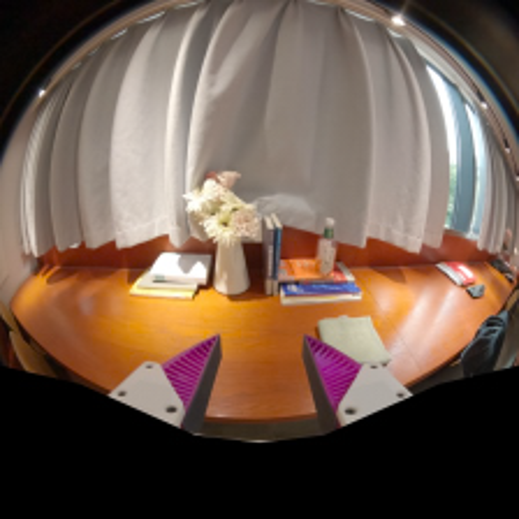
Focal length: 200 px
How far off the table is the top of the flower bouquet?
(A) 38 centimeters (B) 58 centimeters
A
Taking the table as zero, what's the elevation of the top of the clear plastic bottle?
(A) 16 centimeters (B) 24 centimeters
B
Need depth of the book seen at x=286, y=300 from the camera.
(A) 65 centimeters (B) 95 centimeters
A
